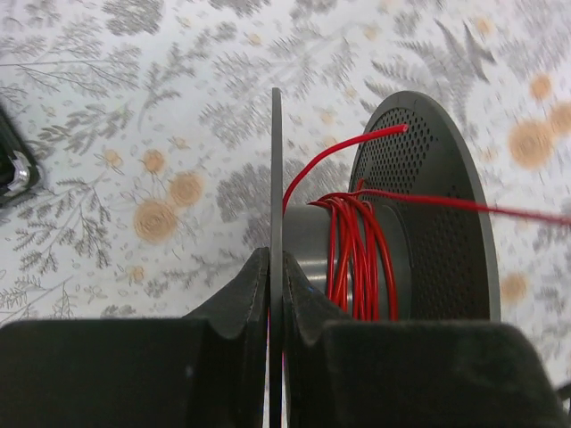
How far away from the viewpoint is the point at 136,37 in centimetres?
31.5

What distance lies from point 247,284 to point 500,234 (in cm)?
32.8

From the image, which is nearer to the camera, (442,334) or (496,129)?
(442,334)

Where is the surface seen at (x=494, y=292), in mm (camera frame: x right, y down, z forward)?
(66, 23, 106)

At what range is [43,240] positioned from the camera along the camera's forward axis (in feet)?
1.054

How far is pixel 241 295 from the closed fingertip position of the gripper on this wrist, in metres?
0.056

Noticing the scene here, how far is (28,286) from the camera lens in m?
0.323

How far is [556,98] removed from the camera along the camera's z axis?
0.335 meters

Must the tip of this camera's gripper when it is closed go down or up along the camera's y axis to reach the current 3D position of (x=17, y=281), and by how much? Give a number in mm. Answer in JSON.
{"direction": "down", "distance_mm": 42}

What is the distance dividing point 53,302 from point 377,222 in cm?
31.4

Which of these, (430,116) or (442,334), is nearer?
(442,334)

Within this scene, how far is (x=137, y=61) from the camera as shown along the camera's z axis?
31.6 cm

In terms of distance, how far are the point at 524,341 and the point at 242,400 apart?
4.9 cm

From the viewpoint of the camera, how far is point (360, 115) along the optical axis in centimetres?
32.7

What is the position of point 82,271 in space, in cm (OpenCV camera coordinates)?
(-18.3, 5.1, 32.4)

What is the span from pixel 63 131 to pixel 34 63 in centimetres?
6.5

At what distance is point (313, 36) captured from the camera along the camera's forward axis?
1.055 feet

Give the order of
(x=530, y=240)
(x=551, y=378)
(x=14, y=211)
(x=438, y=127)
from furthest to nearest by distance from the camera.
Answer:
(x=530, y=240) → (x=14, y=211) → (x=438, y=127) → (x=551, y=378)

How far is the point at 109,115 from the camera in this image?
31.8 centimetres

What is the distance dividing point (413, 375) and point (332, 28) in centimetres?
34.9

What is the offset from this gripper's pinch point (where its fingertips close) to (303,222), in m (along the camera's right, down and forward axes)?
(0.013, -0.015, 0.019)

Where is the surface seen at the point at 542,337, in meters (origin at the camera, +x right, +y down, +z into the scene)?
(0.266, 0.121, 0.347)

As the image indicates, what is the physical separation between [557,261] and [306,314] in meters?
0.377

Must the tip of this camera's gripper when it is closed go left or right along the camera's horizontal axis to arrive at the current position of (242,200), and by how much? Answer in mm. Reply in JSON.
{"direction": "left", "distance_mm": 32}

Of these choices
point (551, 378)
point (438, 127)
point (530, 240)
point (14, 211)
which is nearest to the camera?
point (551, 378)

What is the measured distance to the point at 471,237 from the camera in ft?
0.376

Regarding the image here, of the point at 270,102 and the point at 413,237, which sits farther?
the point at 270,102
